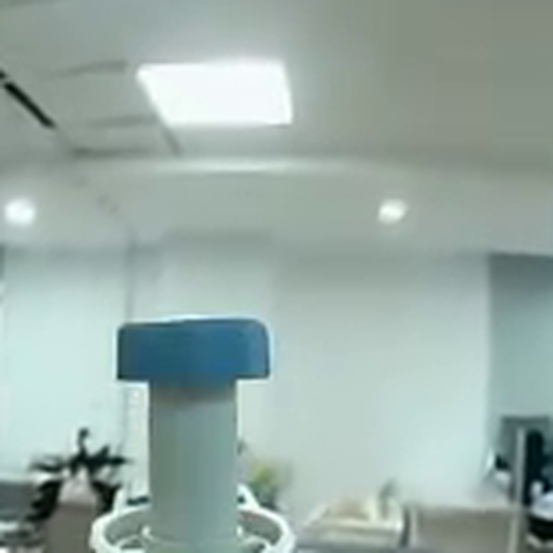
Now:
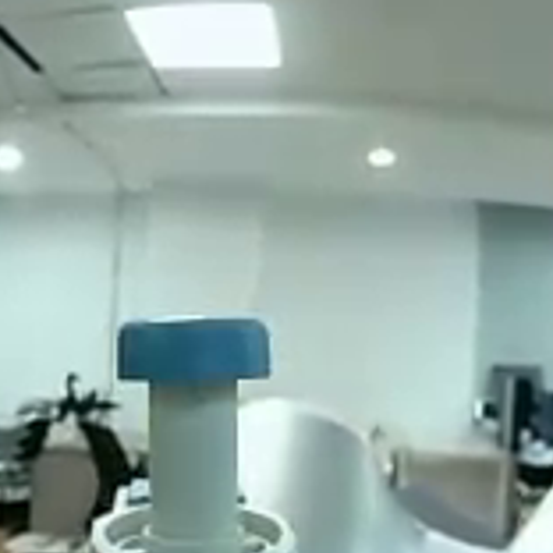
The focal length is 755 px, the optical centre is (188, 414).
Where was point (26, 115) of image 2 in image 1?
[39, 169]
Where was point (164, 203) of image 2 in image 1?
[176, 257]
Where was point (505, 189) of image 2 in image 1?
[514, 240]
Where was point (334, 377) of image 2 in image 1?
[344, 433]
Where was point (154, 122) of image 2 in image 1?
[165, 177]
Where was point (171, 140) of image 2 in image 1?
[183, 195]
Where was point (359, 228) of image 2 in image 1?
[370, 281]
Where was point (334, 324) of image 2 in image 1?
[346, 378]
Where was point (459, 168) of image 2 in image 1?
[469, 220]
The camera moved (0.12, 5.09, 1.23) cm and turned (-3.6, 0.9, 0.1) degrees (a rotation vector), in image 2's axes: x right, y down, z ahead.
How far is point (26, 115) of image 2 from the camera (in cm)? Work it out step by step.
In image 1: (39, 169)
Lens distortion: too large to triangulate
Estimated depth ~ 378.4 cm
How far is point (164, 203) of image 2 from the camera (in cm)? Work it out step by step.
In image 1: (176, 257)
Lens distortion: small
Corrected for the turn = (176, 257) rotated by (3.6, -0.9, -0.1) degrees = (164, 207)
Shift in y = 207 - 203 = 4 px, too small to triangulate
Estimated depth ~ 533.1 cm
